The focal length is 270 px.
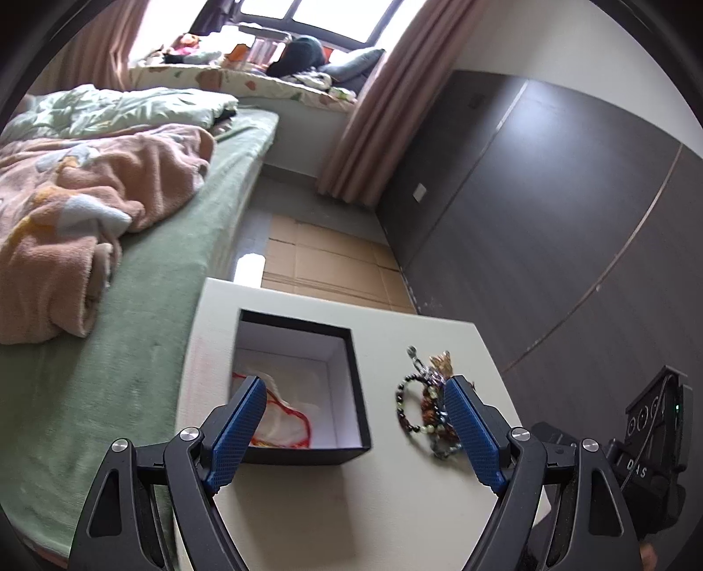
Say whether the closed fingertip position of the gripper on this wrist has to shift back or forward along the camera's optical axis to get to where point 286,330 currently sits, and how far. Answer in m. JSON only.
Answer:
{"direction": "forward", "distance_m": 0.108}

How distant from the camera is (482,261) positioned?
89.8cm

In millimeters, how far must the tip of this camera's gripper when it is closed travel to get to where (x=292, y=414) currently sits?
117

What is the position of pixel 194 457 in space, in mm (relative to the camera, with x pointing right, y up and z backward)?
(-49, -47, -63)

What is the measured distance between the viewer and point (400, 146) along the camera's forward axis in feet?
4.68

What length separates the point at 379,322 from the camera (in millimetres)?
370

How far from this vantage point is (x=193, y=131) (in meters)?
0.43

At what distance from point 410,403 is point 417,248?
43.39 inches

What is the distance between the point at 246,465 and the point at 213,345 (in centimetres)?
11.9

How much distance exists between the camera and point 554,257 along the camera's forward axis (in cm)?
62.2

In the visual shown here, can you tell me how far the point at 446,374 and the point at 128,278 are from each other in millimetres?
424

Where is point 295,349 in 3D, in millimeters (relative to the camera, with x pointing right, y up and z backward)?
(-58, -44, -263)

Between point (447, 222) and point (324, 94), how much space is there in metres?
1.06

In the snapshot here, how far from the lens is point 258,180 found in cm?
148.1

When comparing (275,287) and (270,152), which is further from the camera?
(270,152)

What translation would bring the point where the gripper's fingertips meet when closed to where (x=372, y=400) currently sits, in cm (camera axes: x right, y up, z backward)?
(2.0, -6.7, -14.8)

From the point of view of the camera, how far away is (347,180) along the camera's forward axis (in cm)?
153.8

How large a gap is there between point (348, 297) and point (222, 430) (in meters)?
1.02

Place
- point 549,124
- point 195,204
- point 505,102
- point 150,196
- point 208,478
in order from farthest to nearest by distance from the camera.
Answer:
point 505,102
point 549,124
point 195,204
point 150,196
point 208,478

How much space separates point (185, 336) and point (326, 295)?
0.82 m

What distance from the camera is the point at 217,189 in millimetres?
441

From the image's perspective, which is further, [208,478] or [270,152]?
[270,152]

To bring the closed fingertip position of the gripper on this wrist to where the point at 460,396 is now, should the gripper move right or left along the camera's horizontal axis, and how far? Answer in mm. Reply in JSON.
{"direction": "right", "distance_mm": 42}

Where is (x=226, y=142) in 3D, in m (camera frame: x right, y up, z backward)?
(-0.375, 0.481, -0.629)

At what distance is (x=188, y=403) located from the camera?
0.19m

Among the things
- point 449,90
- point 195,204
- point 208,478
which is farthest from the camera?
point 449,90
